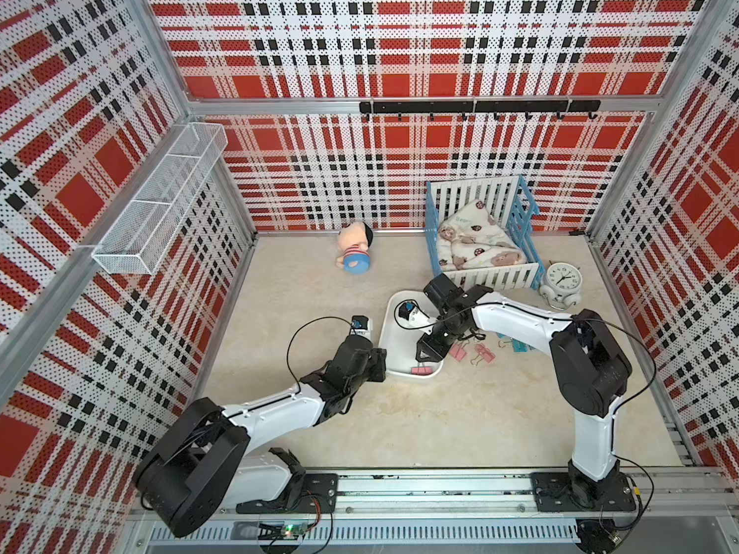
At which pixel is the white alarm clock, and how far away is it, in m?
(563, 284), 1.047 m
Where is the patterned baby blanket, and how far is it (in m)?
(470, 238), 1.192 m
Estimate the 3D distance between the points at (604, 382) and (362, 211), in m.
0.92
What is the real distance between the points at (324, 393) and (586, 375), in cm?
41.8
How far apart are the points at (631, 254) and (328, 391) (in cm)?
95.6
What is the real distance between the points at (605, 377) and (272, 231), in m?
1.11
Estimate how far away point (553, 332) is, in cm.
53.4
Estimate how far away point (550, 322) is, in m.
0.56
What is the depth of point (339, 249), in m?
1.16
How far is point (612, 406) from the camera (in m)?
0.54
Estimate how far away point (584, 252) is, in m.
1.19
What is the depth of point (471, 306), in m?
0.67
